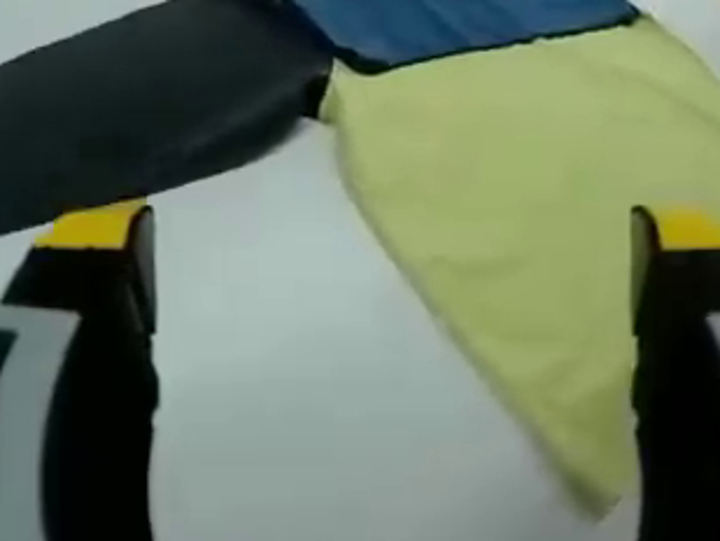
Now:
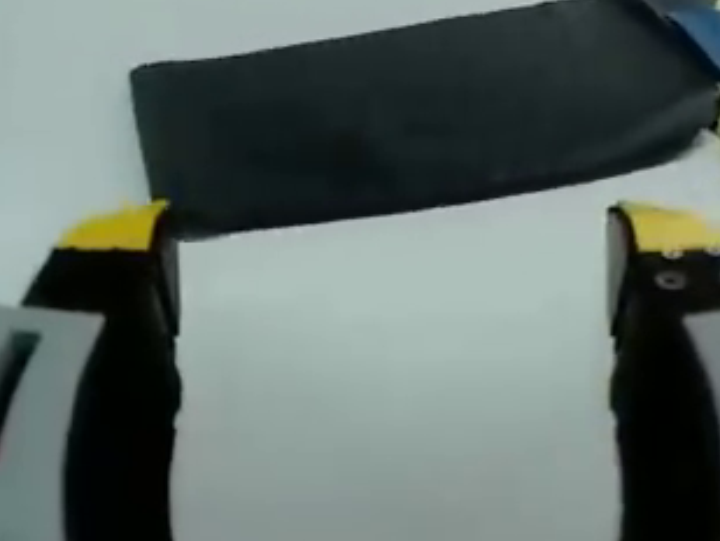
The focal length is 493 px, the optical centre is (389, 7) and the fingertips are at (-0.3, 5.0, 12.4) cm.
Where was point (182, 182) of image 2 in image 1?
out of view
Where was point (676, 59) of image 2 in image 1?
[278, 45]
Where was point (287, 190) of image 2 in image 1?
out of view
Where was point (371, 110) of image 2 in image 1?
out of view
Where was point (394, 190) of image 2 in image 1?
out of view
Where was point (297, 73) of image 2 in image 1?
out of view
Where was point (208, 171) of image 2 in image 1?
out of view
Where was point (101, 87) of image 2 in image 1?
out of view
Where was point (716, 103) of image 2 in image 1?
[308, 89]
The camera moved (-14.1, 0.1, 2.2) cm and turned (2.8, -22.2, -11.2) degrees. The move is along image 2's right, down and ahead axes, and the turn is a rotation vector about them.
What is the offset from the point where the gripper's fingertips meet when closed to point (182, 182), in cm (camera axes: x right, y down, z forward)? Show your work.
Match in image 1: out of view, so can't triangulate
Depth ≈ 16.9 cm
Right of the camera ≈ -8.0 cm
Down from the camera ≈ 6.7 cm
Offset = (right, down, depth) - fingertips = (-8.0, 6.7, 16.9) - (-0.3, 5.0, 12.4) = (-7.7, 1.7, 4.5) cm
Between the fingers? no
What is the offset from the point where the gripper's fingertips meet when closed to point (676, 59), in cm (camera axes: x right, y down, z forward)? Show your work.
Match in image 1: (278, 45)
Lens distortion: too large to triangulate
Depth ≈ 28.3 cm
Right of the camera ≈ 18.9 cm
Down from the camera ≈ 3.4 cm
Offset = (right, down, depth) - fingertips = (18.9, 3.4, 28.3) - (-0.3, 5.0, 12.4) = (19.2, -1.6, 15.9) cm
Between the fingers? no
